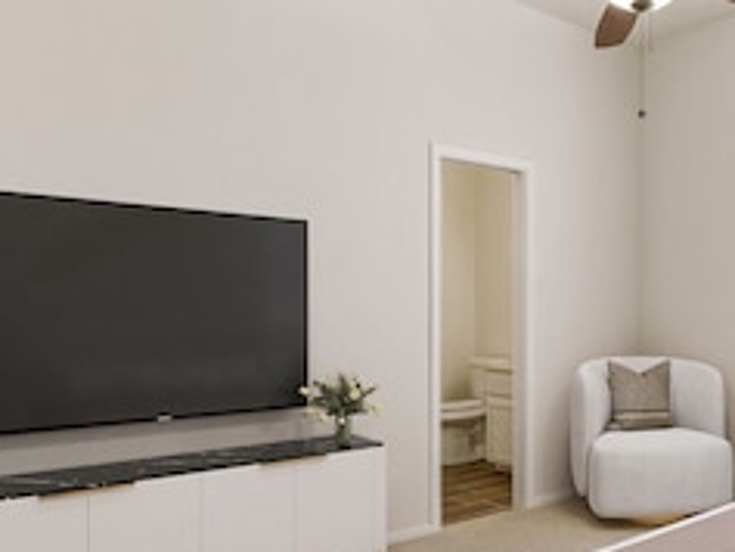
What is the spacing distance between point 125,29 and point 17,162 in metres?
0.72

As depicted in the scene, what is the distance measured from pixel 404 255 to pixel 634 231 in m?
1.90

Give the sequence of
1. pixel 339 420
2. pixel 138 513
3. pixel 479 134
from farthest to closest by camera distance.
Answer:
pixel 479 134 > pixel 339 420 > pixel 138 513

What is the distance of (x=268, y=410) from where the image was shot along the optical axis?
3.82 metres

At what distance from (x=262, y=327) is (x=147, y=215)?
2.24ft

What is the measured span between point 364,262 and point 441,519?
1.65m

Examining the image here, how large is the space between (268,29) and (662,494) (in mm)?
3214

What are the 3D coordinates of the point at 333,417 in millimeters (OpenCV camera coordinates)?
(-108, 678, 3743)

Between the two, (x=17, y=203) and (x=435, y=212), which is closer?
(x=17, y=203)

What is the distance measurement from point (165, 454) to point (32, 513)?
718 mm

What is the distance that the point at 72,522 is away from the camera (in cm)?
299

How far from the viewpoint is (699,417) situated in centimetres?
442

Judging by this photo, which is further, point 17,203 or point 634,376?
point 634,376

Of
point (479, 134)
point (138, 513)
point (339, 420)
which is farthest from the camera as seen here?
point (479, 134)

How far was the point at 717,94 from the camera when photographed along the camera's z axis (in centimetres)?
455

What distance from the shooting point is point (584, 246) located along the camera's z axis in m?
4.90

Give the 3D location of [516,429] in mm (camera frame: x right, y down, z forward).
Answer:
(977, 983, 4705)

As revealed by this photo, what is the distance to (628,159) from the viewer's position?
511 centimetres

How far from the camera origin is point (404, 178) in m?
4.27

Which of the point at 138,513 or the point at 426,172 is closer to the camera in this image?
the point at 138,513

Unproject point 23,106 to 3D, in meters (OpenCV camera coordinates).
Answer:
(-1.24, -0.64, 3.45)

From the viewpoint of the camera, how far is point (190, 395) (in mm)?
3602

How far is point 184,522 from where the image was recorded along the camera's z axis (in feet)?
10.4
